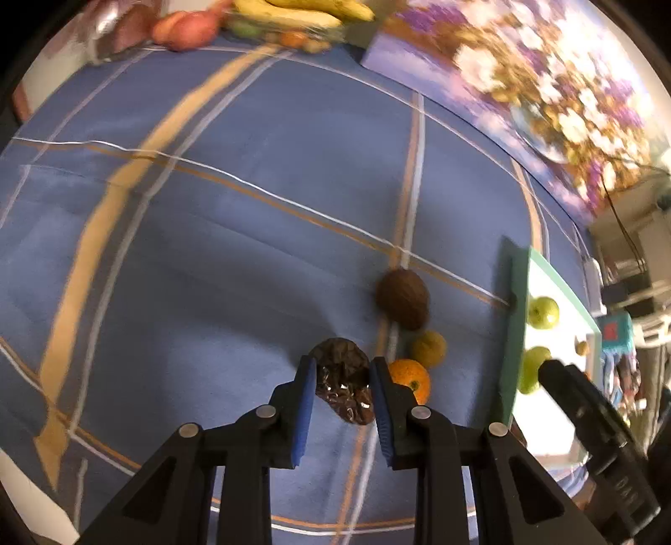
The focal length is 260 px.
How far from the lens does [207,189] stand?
15.3cm

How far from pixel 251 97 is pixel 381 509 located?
0.367 metres

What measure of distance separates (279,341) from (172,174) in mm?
146

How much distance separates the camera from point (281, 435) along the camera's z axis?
0.069 meters

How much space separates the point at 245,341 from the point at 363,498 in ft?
0.430

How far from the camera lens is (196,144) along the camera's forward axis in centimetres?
15.8

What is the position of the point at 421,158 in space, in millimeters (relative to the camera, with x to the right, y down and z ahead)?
(85, -139, 229)

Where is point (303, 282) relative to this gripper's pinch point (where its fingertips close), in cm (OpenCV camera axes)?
(-2.2, -4.2, 3.0)

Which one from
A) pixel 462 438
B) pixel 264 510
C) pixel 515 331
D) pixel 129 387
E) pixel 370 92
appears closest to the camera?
pixel 264 510

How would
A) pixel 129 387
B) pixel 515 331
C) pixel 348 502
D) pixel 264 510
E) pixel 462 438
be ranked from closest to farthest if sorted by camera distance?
pixel 264 510
pixel 462 438
pixel 129 387
pixel 348 502
pixel 515 331

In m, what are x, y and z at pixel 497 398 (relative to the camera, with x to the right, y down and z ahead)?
(0.141, 0.093, 0.184)

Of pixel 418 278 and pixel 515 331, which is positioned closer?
pixel 418 278

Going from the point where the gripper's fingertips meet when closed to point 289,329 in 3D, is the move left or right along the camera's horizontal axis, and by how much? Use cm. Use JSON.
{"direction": "left", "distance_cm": 2.9}

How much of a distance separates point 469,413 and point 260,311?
180 mm

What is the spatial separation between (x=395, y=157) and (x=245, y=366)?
21.8 cm

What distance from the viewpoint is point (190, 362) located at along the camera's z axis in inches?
5.00

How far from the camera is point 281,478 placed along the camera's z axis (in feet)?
0.407

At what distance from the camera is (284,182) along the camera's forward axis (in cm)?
17.4

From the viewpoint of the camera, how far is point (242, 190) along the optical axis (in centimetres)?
16.2

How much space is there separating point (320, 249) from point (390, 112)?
20.2 centimetres

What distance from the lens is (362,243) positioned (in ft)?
0.597

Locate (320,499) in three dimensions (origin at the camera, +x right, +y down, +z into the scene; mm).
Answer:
(-12, 131, 125)

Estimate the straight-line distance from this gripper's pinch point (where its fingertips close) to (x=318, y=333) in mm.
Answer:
30

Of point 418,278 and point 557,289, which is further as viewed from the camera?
point 557,289

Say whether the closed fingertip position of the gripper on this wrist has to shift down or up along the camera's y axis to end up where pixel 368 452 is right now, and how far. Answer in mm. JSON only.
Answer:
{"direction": "down", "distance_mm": 69}

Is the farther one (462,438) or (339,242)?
(339,242)

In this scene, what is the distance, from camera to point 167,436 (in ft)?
0.359
